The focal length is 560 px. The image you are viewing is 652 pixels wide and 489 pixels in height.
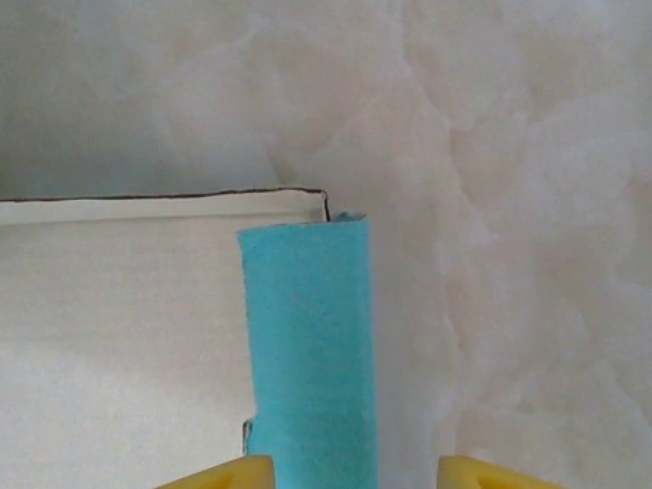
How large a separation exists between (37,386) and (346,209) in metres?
0.089

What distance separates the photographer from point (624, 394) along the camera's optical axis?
0.148 meters

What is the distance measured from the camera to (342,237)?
9.3cm

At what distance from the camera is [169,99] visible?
13.7 centimetres

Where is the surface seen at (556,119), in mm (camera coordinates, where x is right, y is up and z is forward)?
(59, 32, 142)

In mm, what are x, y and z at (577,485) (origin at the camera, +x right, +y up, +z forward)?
(71, -68, 150)

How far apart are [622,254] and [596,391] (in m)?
0.038

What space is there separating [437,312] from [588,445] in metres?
0.059

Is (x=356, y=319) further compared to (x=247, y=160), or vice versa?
(x=247, y=160)

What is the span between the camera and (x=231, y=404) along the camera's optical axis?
14.3 cm

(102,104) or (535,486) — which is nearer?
(535,486)

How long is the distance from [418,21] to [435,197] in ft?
0.142

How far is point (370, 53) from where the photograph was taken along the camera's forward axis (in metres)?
0.139

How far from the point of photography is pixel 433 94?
14.0cm

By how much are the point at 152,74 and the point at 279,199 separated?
0.042m

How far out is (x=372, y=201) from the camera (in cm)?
14.1

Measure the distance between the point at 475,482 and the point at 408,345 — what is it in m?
0.068

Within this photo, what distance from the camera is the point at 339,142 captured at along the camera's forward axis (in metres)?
0.140

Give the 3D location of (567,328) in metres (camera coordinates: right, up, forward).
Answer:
(0.065, -0.023, 0.146)

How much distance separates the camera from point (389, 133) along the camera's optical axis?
0.140m
